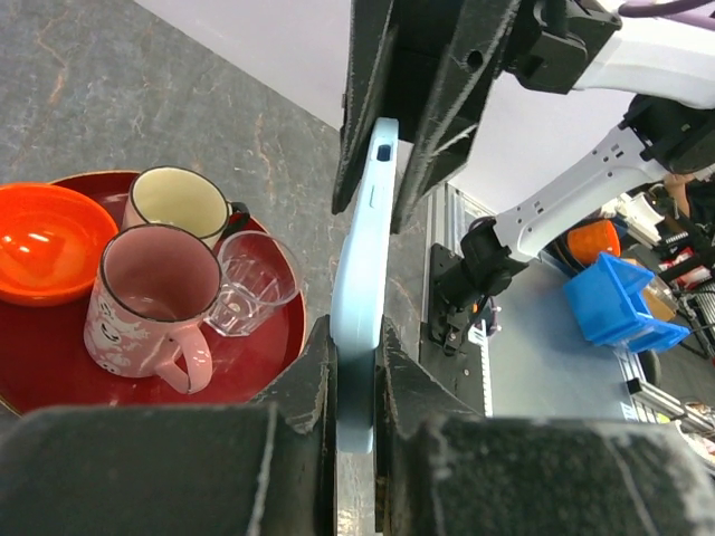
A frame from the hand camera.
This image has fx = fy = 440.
Q: Where in the image do you see an orange bowl, and how far from the camera (in cm)?
A: 45,239, 38 centimetres
Q: From where the camera sits, does the spot at 388,58 lie nearer than the cream mug?
A: Yep.
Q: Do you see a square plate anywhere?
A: Nope.
Q: Work out how far the pink mug is from the camera's viewpoint. No need to be exact. Tell me briefly.
A: 38 centimetres, roughly.
